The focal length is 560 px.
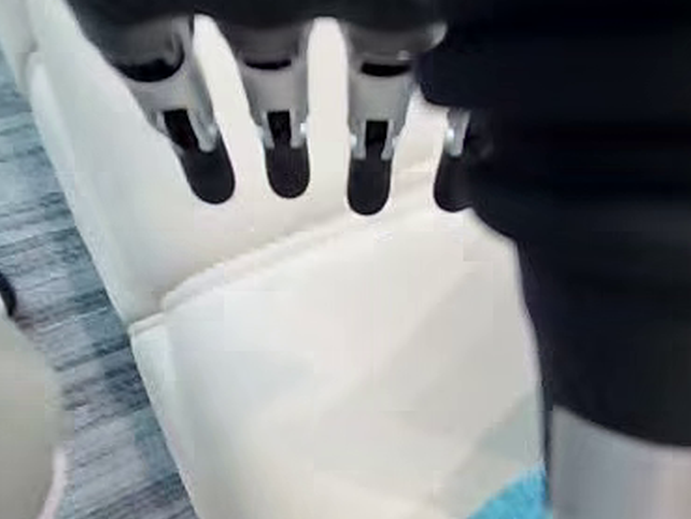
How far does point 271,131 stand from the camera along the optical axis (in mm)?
149

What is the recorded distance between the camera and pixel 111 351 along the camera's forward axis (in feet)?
1.812

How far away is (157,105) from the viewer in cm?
12.3

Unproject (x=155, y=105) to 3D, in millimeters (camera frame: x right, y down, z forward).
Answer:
(-40, -32, 123)

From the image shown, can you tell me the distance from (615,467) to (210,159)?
0.425 ft

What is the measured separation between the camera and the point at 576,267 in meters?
0.052

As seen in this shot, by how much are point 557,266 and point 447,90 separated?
0.020 metres

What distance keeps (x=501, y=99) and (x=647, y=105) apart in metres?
0.012

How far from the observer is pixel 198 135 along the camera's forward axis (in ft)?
0.472

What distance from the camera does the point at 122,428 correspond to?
53.7cm

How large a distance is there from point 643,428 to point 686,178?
0.026m

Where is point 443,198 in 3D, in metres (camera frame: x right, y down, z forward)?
(0.034, -0.020, 0.201)

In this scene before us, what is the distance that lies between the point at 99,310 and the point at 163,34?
20.90 inches

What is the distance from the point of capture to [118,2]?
7.0 centimetres

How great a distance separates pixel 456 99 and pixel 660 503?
49 mm

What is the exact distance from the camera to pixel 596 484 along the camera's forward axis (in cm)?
6.3

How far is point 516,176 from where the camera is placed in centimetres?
5.6

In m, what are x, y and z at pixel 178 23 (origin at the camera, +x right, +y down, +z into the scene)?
(-0.022, -0.031, 0.079)
